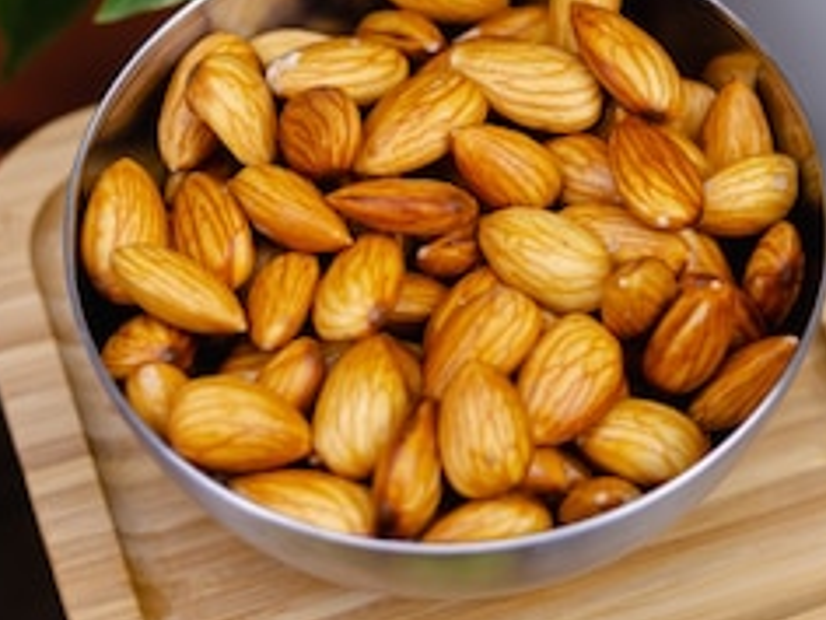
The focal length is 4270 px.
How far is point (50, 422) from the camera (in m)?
0.637
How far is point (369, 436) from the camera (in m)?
0.587
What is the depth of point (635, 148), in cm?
60.8
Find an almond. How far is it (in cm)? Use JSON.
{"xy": [530, 82], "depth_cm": 61.5}
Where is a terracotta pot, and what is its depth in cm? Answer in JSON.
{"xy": [5, 99], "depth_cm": 71.6}
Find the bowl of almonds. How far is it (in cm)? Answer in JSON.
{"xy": [446, 250], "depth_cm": 60.6}
